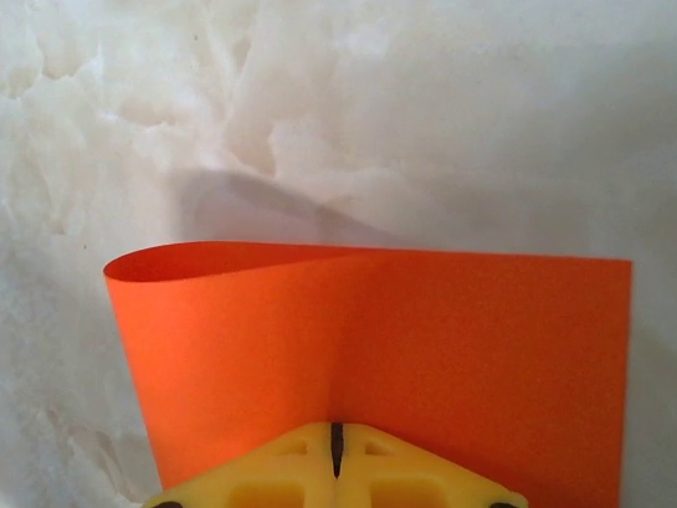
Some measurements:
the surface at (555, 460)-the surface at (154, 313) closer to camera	surface at (555, 460)
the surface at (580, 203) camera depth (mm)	63
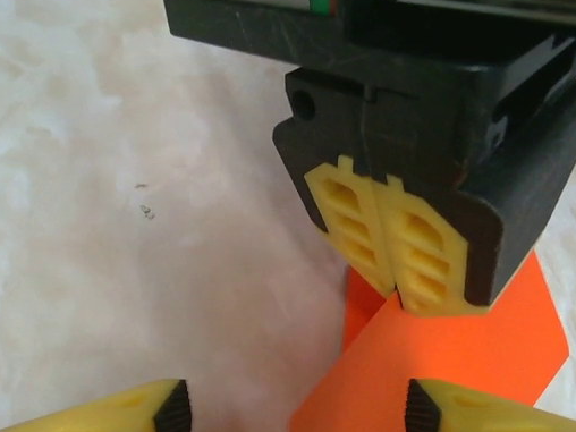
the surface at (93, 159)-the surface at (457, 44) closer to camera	surface at (457, 44)
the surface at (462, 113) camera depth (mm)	60
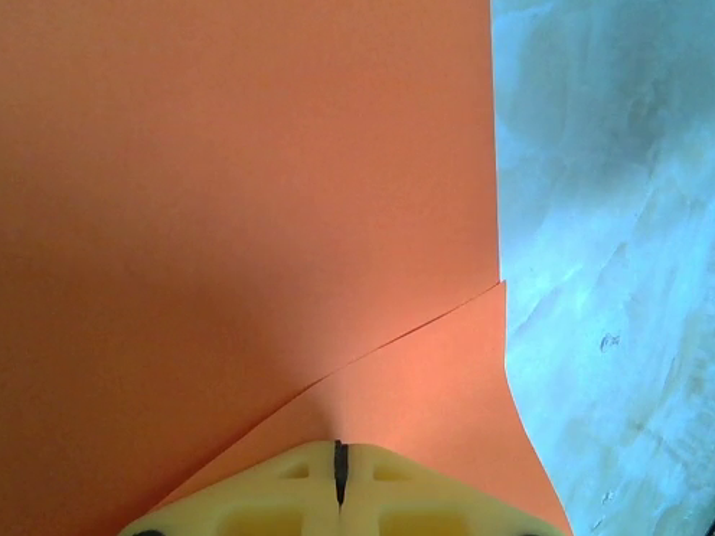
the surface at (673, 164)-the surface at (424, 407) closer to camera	surface at (424, 407)
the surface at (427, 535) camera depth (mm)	73
